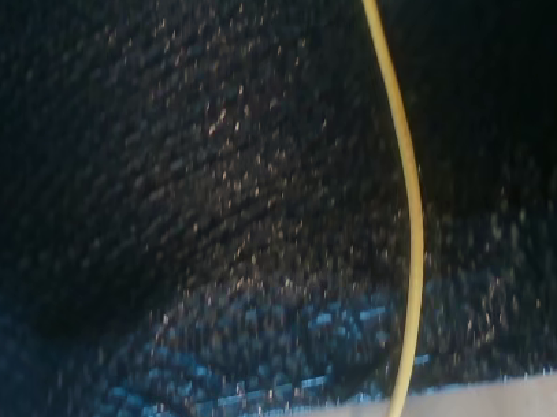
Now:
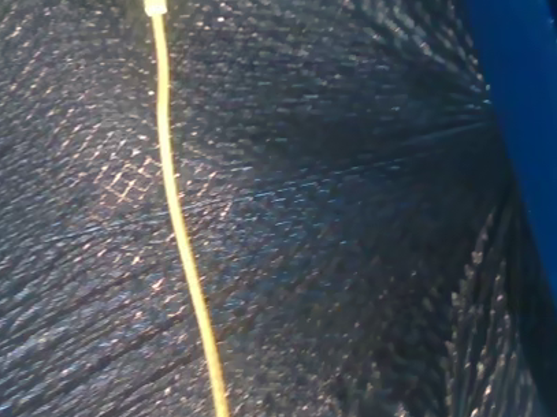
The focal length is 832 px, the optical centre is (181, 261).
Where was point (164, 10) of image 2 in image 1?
out of view
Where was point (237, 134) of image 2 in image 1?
out of view
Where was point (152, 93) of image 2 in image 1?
out of view
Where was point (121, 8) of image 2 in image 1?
out of view
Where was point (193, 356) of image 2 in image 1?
[380, 115]
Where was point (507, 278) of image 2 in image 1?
out of view
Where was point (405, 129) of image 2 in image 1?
out of view
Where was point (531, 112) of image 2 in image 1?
out of view
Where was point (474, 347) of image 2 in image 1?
out of view
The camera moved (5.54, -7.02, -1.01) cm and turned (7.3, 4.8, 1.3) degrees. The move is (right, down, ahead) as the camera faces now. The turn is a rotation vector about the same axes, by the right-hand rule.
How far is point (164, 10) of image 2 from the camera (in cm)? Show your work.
Same point in image 1: out of view, so can't triangulate
Estimated depth ~ 49.2 cm
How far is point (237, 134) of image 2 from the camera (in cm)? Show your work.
Same point in image 1: out of view, so can't triangulate
Estimated depth ~ 47.7 cm
